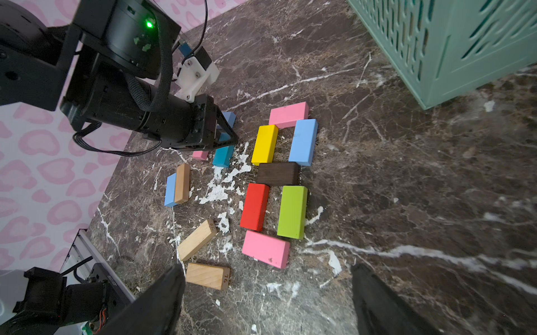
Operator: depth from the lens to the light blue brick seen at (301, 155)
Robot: It's about 25.4 cm away.
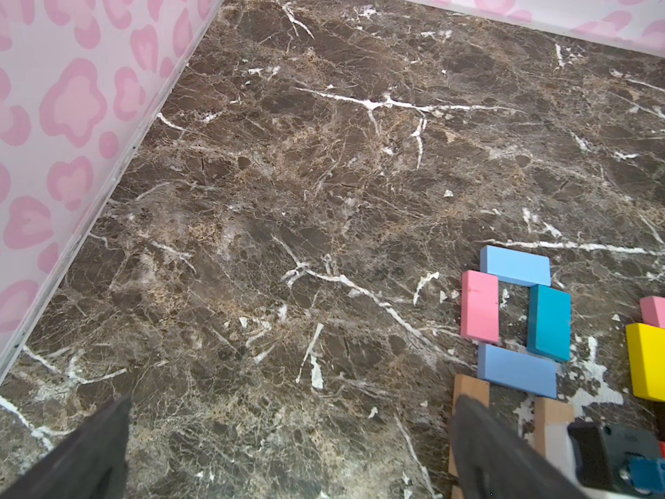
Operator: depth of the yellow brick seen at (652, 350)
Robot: It's about 30.5 cm away.
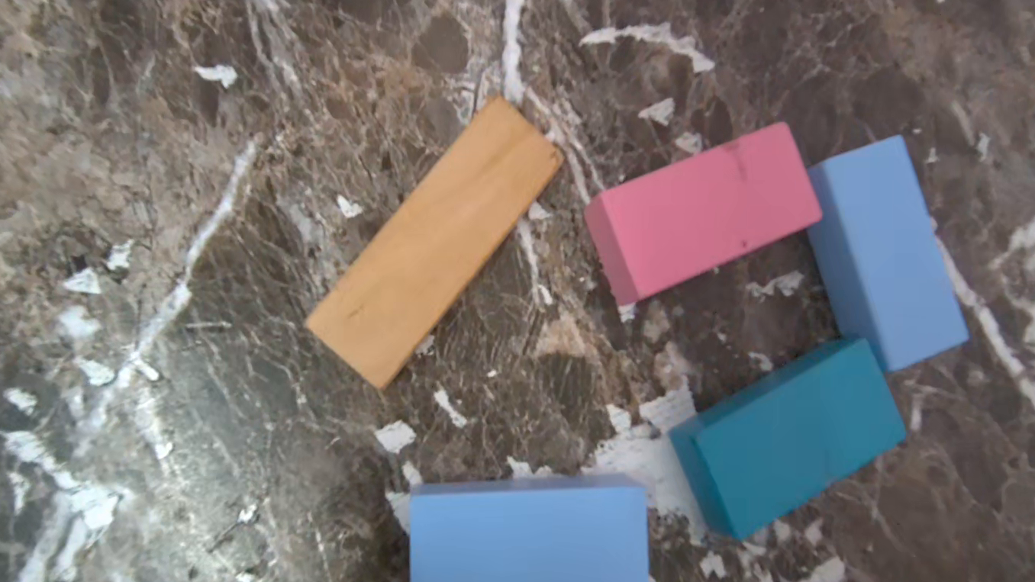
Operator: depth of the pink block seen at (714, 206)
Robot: It's about 14.1 cm away.
